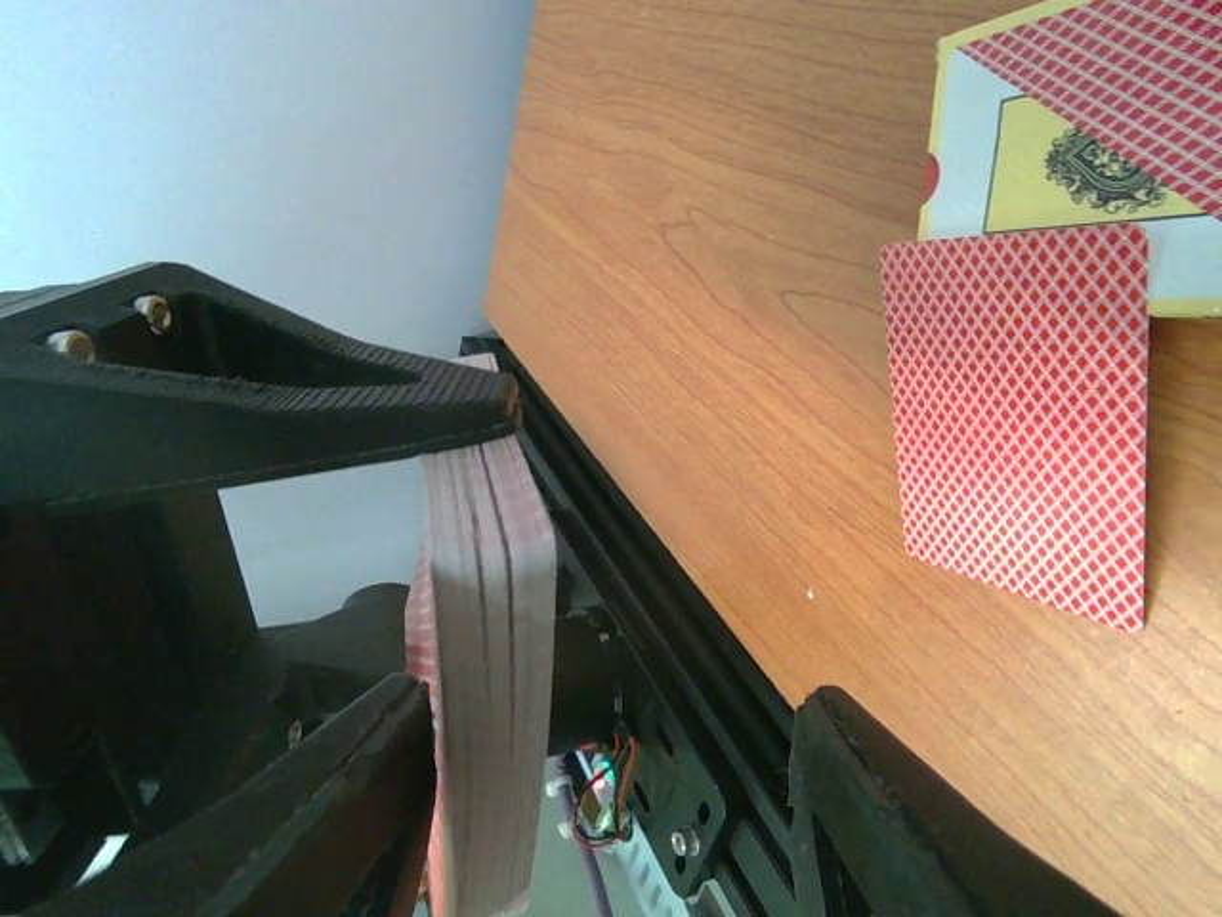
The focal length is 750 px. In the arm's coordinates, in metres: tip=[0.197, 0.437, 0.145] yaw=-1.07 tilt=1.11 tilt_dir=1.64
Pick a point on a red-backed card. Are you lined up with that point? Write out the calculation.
Red-backed card: pixel (1020, 329)
Where the gripper would land if it went straight down: (620, 722)
Error right in the picture: about -0.023 m (measured parallel to the ground, though from here the point appears right of the landing spot)
Error up in the picture: about 0.058 m
Picture right, in the arm's axes = (cos(yaw), sin(yaw)) = (cos(-1.07), sin(-1.07)) = (0.480, -0.877)
Picture up, in the arm's axes = (-sin(yaw), cos(yaw)) = (0.877, 0.480)
Move = error right * picture right + error up * picture up = -0.023 * (0.480, -0.877) + 0.058 * (0.877, 0.480) = (0.040, 0.048) m
New position = tip + move = (0.197, 0.437) + (0.040, 0.048) = (0.237, 0.485) m
Length of the move = sqrt(0.040^2 + 0.048^2) = 0.062 m
Lined up (within 0.02 m)? 0.062 >= 0.02, so no
